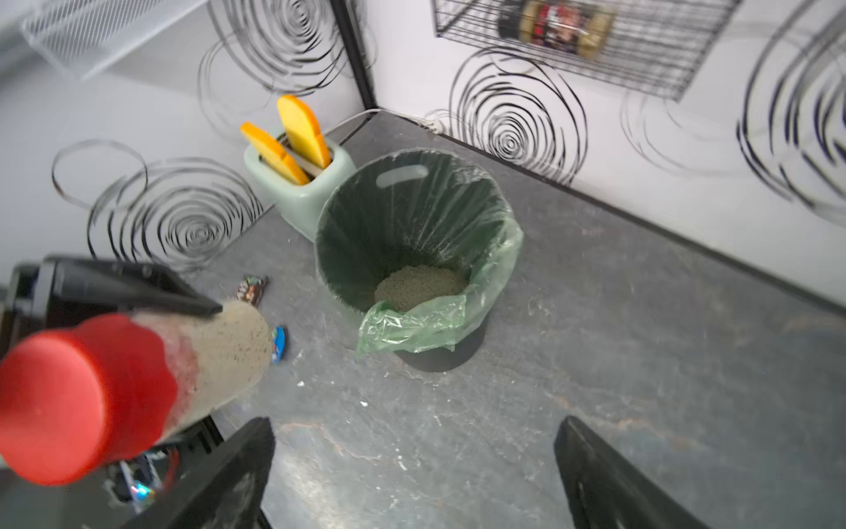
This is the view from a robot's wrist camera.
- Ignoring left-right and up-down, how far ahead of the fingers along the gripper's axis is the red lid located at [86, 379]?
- 2.6 cm along the approach axis.
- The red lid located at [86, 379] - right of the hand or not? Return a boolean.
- false
